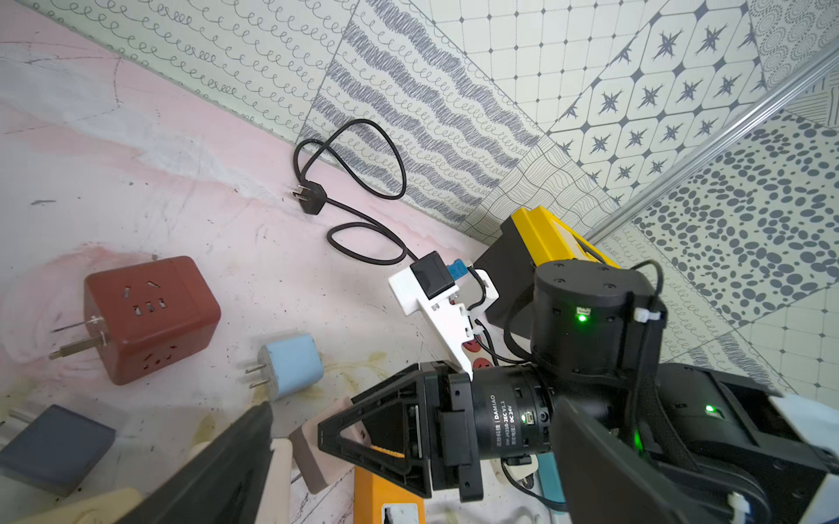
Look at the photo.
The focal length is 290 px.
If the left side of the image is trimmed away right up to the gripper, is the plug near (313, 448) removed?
yes

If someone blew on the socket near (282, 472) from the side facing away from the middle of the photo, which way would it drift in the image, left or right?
right

